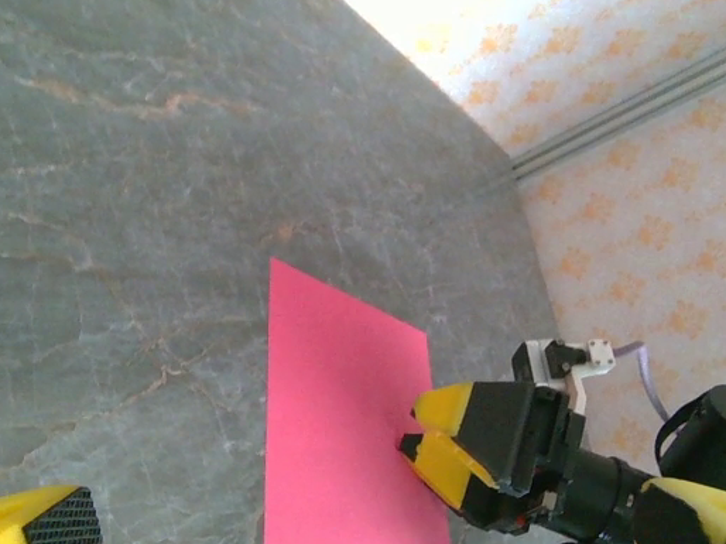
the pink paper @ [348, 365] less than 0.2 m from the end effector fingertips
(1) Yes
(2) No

2

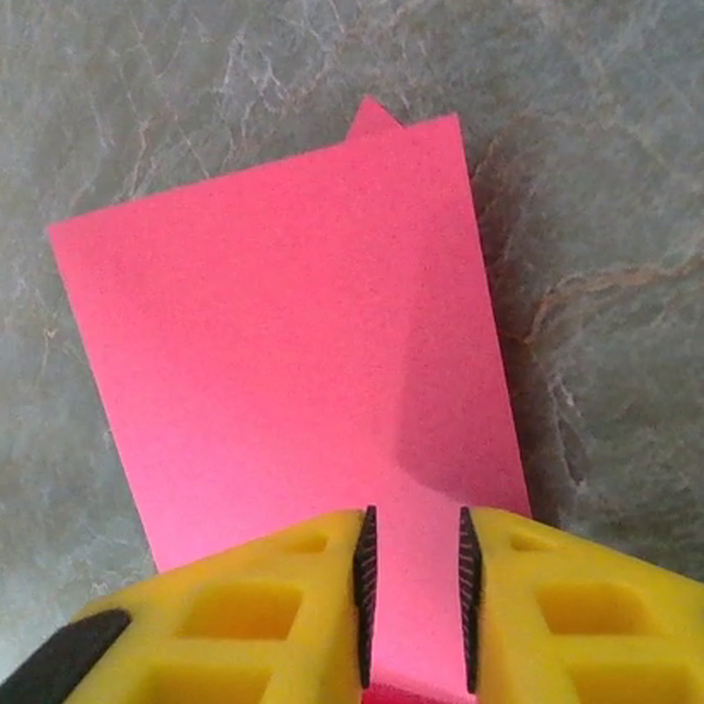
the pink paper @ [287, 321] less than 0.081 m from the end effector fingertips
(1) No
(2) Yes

2

